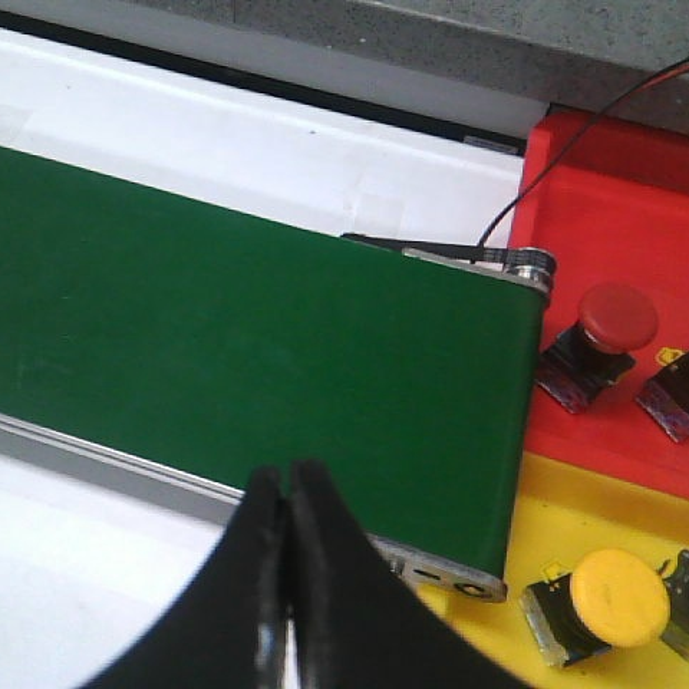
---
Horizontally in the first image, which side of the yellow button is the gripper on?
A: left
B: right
A

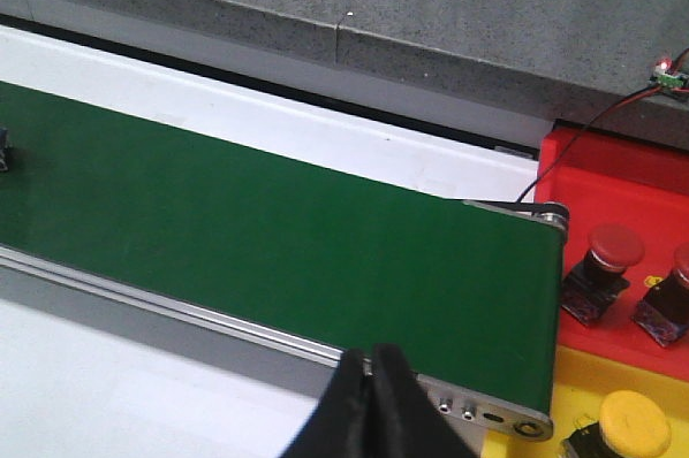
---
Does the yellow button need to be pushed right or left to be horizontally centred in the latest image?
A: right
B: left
B

